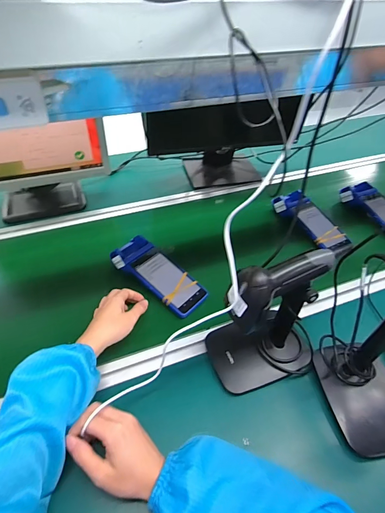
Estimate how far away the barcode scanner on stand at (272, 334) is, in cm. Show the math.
Endpoints: (337, 253), (228, 392)
Actual span ≈ 27.3 cm
Span in pixels = √((337 − 228)² + (392 − 253)²) = 177 px
Focal length ≈ 310 px
Distance from the camera = focal length × actual span ÷ span in pixels = 310 × 27.3 ÷ 177 = 47.8 cm
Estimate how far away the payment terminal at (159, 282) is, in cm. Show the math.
Endpoints: (122, 246), (199, 305)
Actual span ≈ 20.5 cm
Span in pixels = √((199 − 122)² + (305 − 246)²) = 97 px
Distance from the camera = focal length × actual span ÷ span in pixels = 310 × 20.5 ÷ 97 = 65.5 cm
